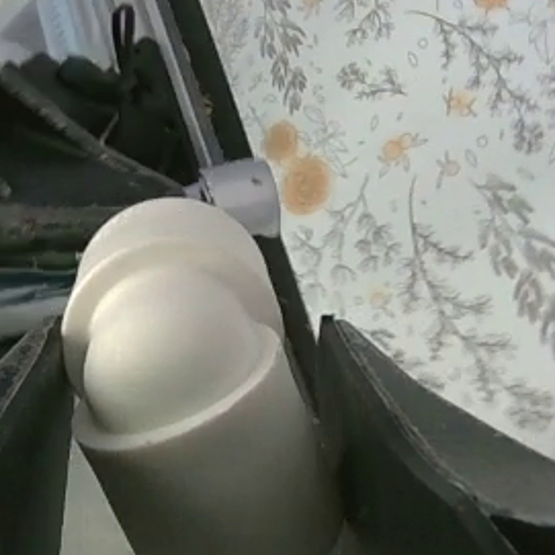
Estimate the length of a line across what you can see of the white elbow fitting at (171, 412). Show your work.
Actual span ≈ 3.1 cm
Edge pixels: (79, 441), (292, 375)
Apparent span = √((292 - 79)² + (441 - 375)²) = 223 px
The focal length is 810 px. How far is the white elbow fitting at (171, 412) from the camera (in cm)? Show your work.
Depth = focal length × actual span / apparent span = 810 × 3.1 / 223 = 11.3 cm
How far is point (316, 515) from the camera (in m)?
0.112
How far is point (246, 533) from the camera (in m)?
0.107
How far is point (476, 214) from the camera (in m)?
0.455
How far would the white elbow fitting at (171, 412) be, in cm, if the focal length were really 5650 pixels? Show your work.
Depth = focal length × actual span / apparent span = 5650 × 3.1 / 223 = 78.5 cm
